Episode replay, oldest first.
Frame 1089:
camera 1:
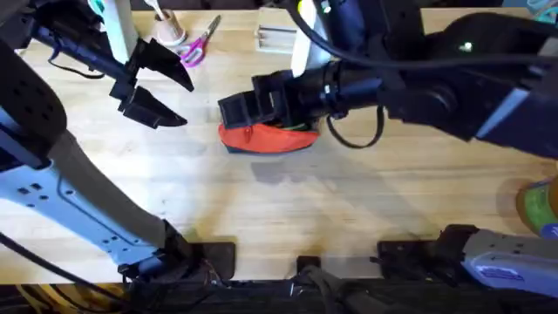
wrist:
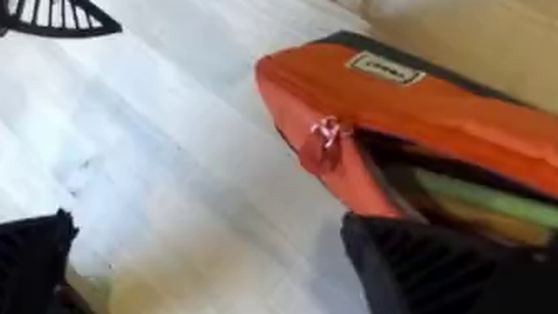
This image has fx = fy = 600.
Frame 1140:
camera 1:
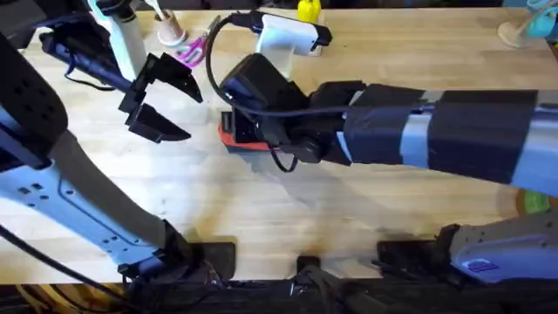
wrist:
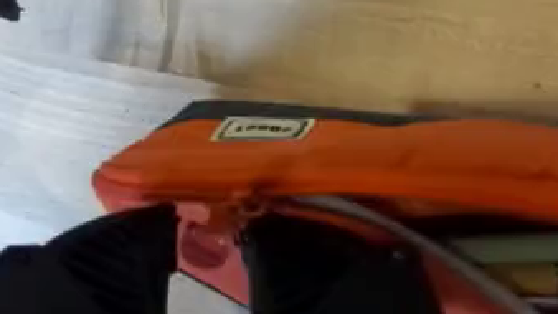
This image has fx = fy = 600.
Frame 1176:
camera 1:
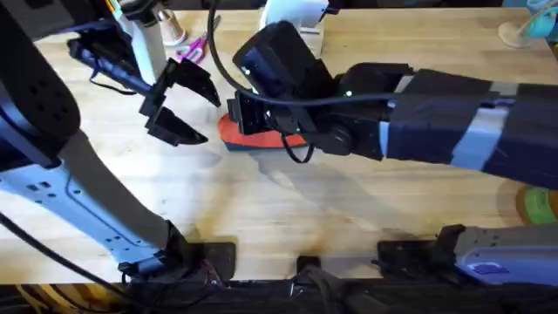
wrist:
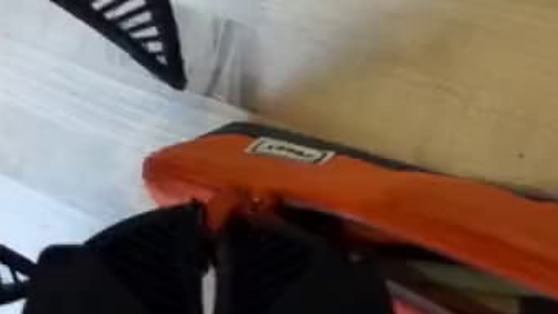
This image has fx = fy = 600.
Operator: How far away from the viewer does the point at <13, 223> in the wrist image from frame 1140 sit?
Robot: 32.1cm
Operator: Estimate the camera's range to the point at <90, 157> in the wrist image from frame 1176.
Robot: 36.6cm
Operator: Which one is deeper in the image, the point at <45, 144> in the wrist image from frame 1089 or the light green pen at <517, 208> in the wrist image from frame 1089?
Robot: the point at <45, 144> in the wrist image from frame 1089
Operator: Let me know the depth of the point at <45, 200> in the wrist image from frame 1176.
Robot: 37.0cm
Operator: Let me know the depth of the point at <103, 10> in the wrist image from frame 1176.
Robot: 24.8cm
